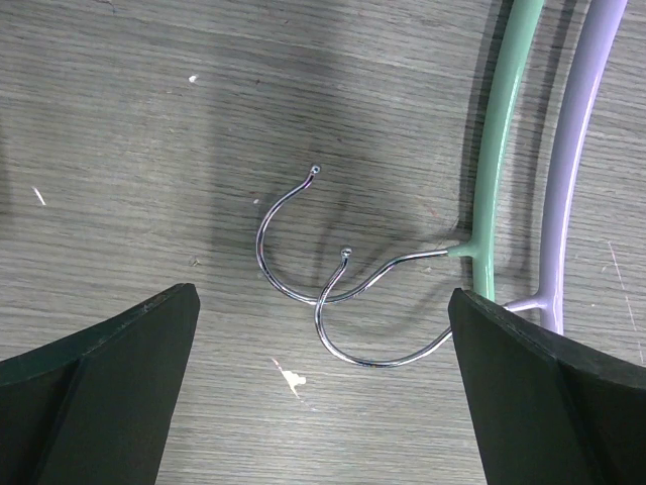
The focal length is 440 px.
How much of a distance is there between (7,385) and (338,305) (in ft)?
0.410

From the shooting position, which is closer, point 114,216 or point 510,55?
point 510,55

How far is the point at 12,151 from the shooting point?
0.147 m

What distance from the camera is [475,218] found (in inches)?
6.41

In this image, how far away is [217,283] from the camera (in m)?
0.171

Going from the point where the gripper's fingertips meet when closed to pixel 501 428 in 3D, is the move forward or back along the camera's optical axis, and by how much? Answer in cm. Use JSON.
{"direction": "back", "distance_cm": 4.5}

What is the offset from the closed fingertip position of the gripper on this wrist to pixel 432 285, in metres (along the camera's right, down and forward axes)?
(0.045, -0.001, 0.027)

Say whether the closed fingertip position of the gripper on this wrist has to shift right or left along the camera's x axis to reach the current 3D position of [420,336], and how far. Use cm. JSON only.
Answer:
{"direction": "right", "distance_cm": 4.3}

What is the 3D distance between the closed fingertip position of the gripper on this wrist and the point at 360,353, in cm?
5.2

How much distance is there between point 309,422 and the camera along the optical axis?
203 millimetres

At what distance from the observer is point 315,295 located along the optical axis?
17.6 centimetres

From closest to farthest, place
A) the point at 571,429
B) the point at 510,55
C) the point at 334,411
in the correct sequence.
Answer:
the point at 571,429 < the point at 510,55 < the point at 334,411

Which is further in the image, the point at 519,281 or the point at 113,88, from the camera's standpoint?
the point at 519,281

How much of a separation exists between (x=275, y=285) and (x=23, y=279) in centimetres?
9.6

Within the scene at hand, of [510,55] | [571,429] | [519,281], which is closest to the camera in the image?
[571,429]

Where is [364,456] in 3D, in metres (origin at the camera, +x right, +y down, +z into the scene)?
(0.021, 0.106, 0.214)

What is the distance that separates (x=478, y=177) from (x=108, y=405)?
133 mm

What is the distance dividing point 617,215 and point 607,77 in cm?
5.4

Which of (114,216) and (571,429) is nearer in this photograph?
(571,429)

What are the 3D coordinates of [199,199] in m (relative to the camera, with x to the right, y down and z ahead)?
(-0.044, -0.015, 0.157)

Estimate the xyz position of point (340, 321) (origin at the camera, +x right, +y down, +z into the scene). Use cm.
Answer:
(0.7, 3.3, 18.2)

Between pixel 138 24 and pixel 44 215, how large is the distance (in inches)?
2.96

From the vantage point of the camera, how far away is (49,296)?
0.556 ft

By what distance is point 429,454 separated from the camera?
8.50 inches

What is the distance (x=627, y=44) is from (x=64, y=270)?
215 millimetres

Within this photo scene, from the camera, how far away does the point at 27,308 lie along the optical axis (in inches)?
6.73

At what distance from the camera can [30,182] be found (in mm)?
151
